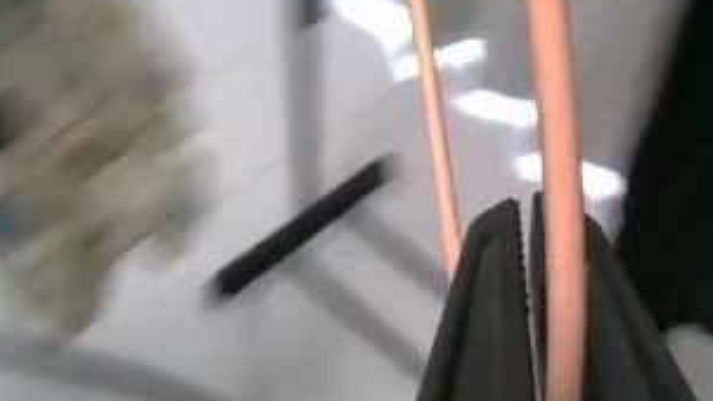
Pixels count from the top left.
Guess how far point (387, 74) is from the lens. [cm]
158.0 cm or so.
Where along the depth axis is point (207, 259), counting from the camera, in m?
Depth: 1.303 m.
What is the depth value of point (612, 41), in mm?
Close to 1233 mm.
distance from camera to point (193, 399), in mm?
The camera is 1148 mm from point (193, 399).
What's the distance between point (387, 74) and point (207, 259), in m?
Roughly 0.546 m.
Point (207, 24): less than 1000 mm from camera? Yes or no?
No.
